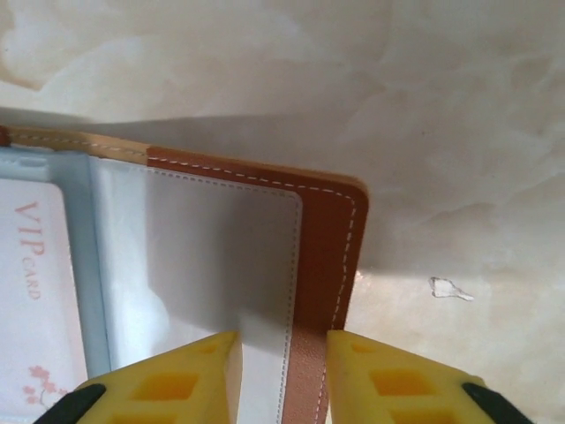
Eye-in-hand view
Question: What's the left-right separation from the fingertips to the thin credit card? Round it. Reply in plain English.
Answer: The off-center distance of the thin credit card from the gripper centerline is 8 cm left.

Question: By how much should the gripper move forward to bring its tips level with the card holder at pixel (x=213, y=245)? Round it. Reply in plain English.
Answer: Along the tool axis, the card holder at pixel (x=213, y=245) sits beyond the tool tip by 2 cm.

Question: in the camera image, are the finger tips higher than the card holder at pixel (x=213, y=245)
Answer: No.

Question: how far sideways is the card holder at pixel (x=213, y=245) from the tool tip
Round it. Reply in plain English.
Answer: The left-right offset of the card holder at pixel (x=213, y=245) with respect to the end effector is 2 cm left.

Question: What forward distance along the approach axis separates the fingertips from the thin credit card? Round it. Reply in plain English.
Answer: To be level with the thin credit card, the gripper must still advance 1 cm.

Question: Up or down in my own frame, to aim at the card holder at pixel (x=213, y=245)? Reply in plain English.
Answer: In the camera picture, the vertical way to aim at the card holder at pixel (x=213, y=245) is up.

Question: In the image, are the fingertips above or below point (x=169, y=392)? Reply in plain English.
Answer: The fingertips appear above point (x=169, y=392) in the image.

